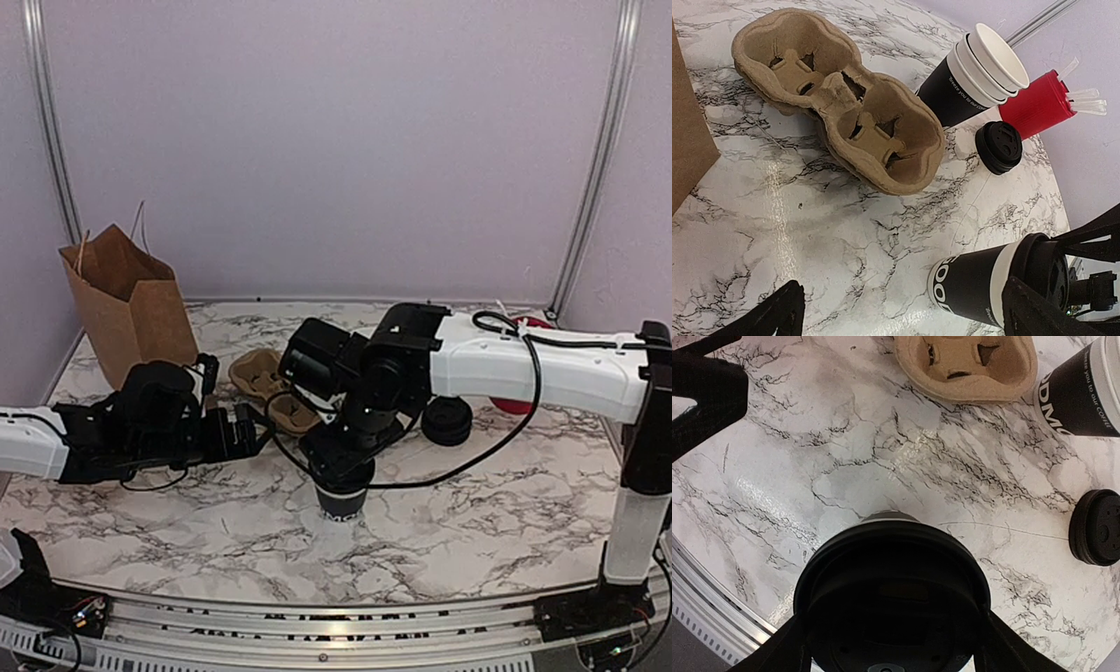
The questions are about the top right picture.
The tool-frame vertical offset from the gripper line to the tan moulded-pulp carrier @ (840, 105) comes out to 61 millimeters up.
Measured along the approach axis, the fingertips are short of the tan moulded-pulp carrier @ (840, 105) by 126 millimeters.
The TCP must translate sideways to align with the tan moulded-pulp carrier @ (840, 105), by 50 millimeters to the left.
